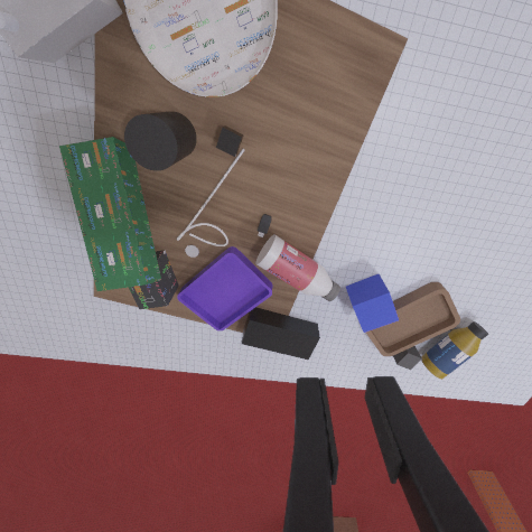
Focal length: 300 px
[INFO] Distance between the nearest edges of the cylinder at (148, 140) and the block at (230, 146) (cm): 2.7 cm
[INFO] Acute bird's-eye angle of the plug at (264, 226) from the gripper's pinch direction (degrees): 69°
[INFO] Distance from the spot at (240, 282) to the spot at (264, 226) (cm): 10.1 cm
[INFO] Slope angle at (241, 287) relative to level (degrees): 0°
